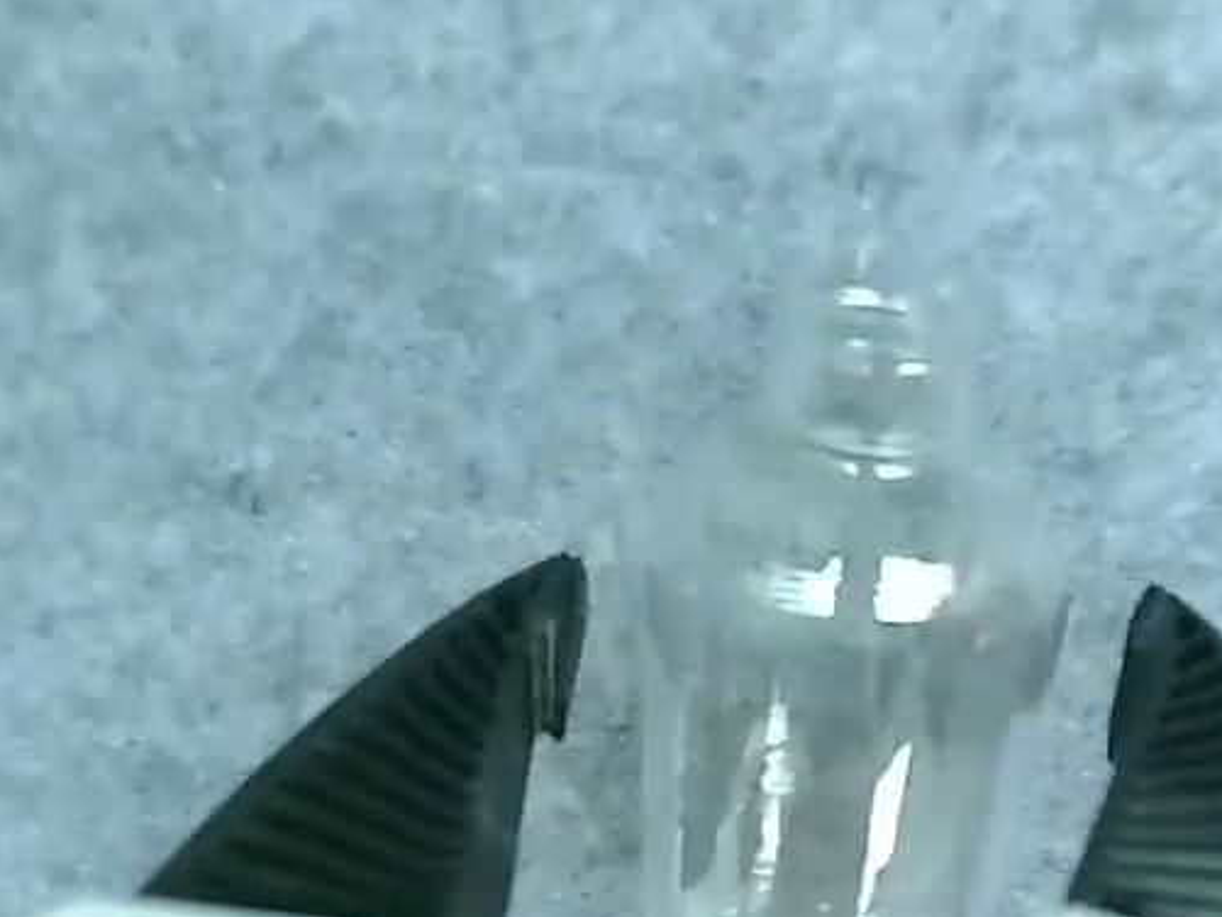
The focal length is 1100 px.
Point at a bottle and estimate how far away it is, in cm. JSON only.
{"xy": [857, 606], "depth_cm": 12.8}
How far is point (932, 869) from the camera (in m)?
0.15
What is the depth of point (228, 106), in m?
0.11
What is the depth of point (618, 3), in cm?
10.4
